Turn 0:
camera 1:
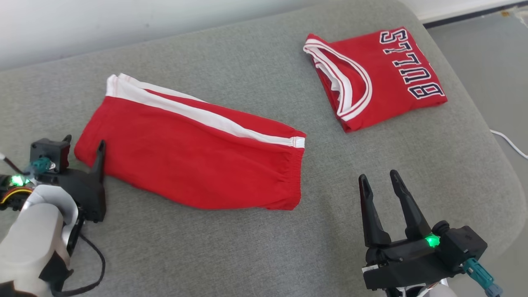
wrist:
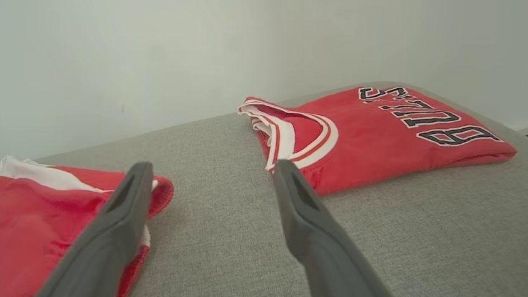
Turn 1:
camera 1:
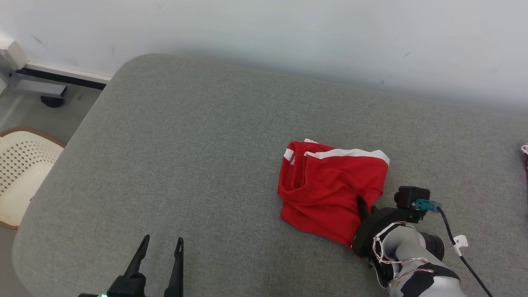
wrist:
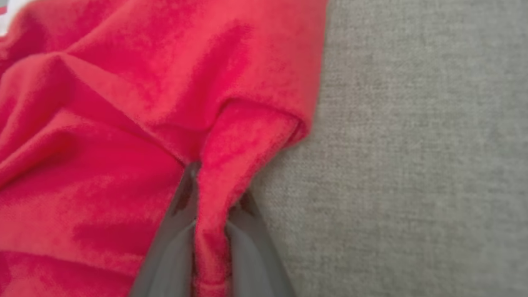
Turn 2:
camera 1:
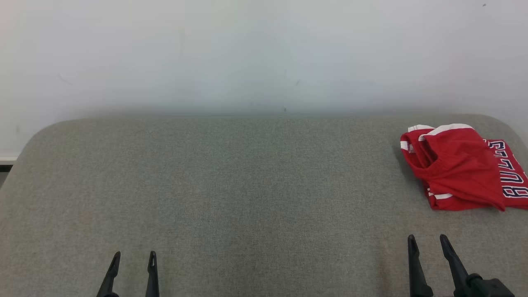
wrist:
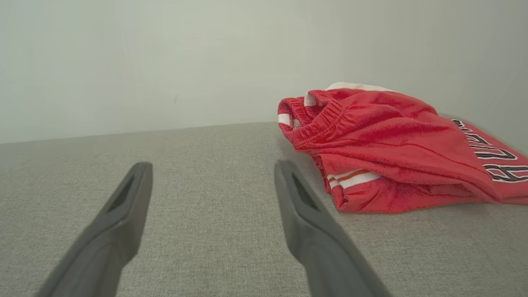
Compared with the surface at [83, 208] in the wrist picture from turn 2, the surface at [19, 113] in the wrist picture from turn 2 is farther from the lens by 31.9 cm.
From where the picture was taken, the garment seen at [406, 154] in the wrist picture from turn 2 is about 27.9 cm away.
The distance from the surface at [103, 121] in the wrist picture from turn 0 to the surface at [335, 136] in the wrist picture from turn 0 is 48.1 cm.
